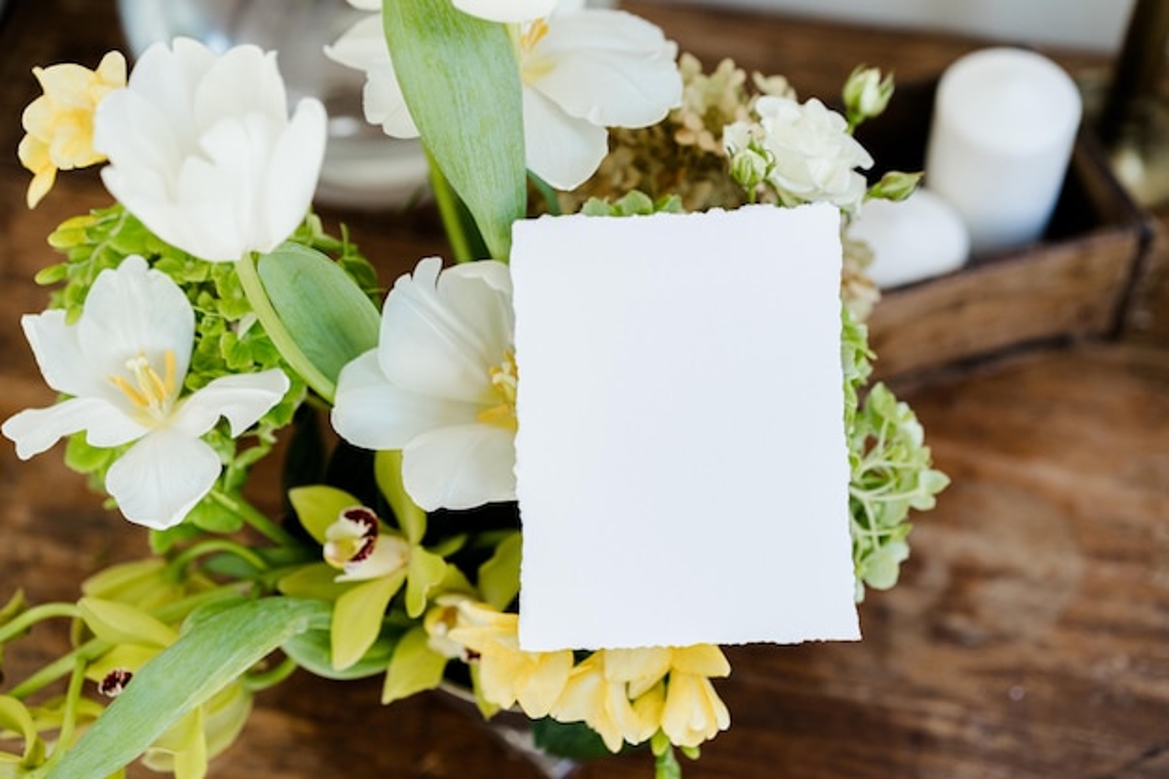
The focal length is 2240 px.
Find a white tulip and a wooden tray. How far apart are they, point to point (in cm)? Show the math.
White tulip: pixel (439, 385), depth ≈ 88.2 cm
Wooden tray: pixel (1018, 277), depth ≈ 117.3 cm
Gap in the image plane ≈ 29.1 cm
Depth gap = 117.3 − 88.2 = 29.1 cm
Distance = √(gap in the image plane² + depth gap²) = √(29.1² + 29.1²) = 41.2 cm
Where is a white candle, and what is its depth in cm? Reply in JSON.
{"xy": [1001, 144], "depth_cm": 117.1}
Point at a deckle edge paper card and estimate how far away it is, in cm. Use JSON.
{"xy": [680, 428], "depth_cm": 83.2}
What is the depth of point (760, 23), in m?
1.387
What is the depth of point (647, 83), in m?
0.908
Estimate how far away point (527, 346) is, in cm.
83.4
